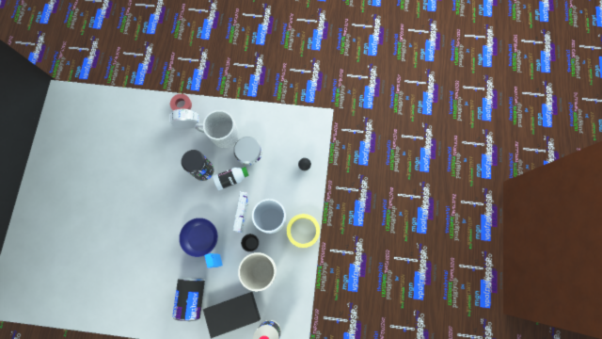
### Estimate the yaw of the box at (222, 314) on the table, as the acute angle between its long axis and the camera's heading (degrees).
75

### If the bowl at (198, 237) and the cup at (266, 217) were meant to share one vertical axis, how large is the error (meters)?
0.22

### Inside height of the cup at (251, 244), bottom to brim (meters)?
0.03

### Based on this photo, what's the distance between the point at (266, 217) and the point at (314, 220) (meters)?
0.14

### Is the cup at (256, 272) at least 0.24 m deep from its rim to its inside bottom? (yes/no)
No.

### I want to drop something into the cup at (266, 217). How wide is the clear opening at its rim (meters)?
0.08

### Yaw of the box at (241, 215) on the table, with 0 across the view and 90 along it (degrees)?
82

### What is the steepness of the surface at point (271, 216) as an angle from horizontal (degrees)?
0

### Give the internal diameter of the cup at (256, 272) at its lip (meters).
0.09

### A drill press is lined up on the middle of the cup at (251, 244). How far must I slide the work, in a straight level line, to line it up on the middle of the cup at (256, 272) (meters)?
0.09

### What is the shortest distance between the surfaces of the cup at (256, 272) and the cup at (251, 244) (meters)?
0.02

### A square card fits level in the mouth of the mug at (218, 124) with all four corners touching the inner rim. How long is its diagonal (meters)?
0.08

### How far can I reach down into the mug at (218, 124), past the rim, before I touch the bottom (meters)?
0.09

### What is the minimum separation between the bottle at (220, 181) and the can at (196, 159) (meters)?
0.01

